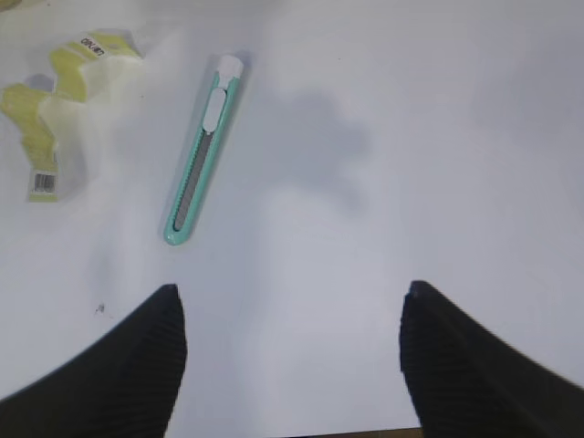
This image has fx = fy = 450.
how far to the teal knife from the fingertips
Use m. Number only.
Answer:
0.184
